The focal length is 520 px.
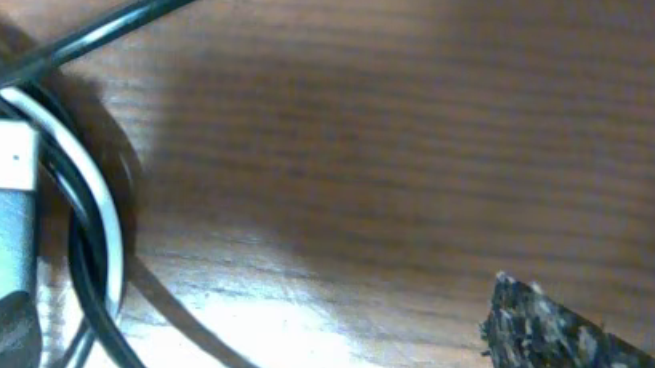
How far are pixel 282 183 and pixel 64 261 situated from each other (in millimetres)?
52

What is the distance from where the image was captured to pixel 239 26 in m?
0.11

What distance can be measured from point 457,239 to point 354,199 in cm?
2.3

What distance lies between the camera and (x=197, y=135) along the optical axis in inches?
4.27

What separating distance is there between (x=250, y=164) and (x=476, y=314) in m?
0.06

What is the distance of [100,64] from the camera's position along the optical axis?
0.10 metres

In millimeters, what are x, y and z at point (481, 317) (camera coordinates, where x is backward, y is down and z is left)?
(-118, 28, -32)

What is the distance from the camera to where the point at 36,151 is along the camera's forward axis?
0.332 feet

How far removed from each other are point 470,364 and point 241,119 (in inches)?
2.83

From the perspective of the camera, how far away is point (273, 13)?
0.11 metres

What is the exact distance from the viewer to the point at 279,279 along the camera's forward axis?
11.4 centimetres

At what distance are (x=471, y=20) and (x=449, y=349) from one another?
0.07 metres

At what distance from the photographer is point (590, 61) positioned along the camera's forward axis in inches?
4.39

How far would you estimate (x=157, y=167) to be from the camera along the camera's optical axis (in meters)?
0.11

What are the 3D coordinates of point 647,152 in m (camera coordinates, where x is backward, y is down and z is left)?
(-0.115, -0.007, -0.064)

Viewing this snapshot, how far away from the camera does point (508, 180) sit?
0.11 meters

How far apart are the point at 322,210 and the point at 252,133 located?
0.073ft

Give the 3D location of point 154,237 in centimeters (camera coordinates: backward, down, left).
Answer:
(-11.1, 1.2, 3.8)
